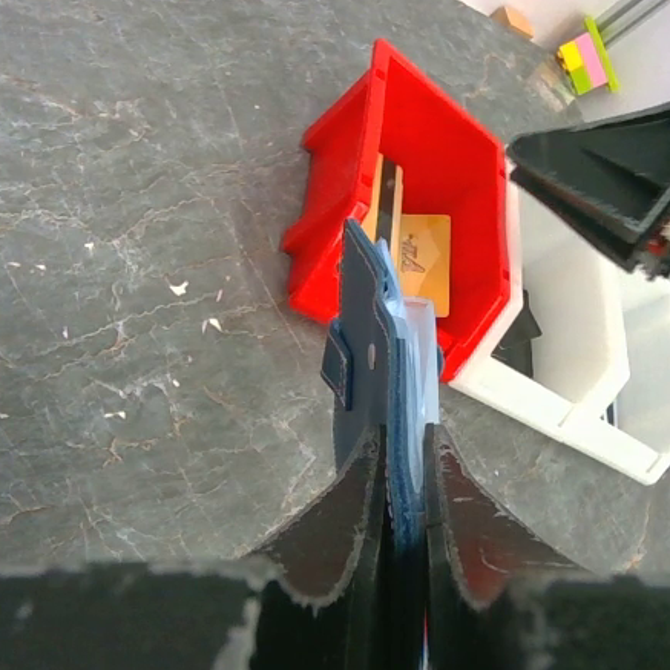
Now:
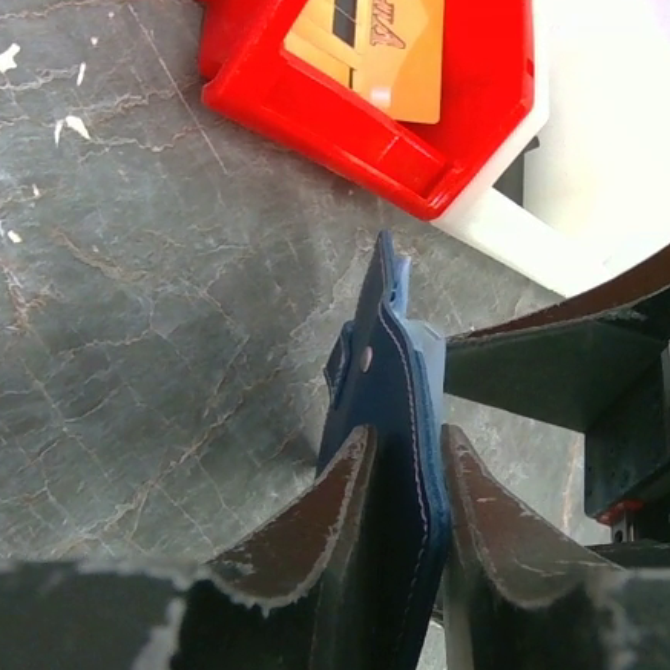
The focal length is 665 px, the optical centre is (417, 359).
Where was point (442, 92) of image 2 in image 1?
[450, 297]
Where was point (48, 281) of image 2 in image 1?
[191, 409]
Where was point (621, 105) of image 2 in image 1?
[598, 299]
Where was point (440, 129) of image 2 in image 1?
[450, 320]
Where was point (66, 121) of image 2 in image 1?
[209, 321]
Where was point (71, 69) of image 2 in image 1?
[214, 293]
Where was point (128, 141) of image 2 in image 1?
[243, 332]
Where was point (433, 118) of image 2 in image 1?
[444, 313]
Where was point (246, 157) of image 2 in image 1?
[316, 342]
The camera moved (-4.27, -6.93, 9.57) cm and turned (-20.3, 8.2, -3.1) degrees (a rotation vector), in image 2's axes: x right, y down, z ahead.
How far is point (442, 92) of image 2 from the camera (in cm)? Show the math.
Same point in image 1: (450, 297)
Lens distortion: small
Corrected for the turn = (450, 297) rotated by (20.3, -8.2, 3.1) degrees = (363, 39)
Disparity in x = 363 − 442 = -79 px
Pixels from centre = 363 − 417 = -54 px
Depth = (focal length × move right − pixels from centre × move ahead) / disparity = (665 × (-4.27) − (-54) × 9.57) / (-79) = (-2839.55 − (-516.78)) / (-79) = -2322.77 / (-79) = 29.4 cm
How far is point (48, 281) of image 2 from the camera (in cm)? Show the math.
Same point in image 1: (191, 409)
Lens distortion: small
Corrected for the turn = (191, 409) rotated by (20.3, -8.2, 3.1) degrees = (69, 147)
Disparity in y = 147 − 281 = -134 px
Pixels from centre = 147 − 359 = -212 px
Depth = (focal length × move down − pixels from centre × move ahead) / disparity = (665 × (-6.93) − (-212) × 9.57) / (-134) = (-4608.45 − (-2028.84)) / (-134) = -2579.61 / (-134) = 19.3 cm
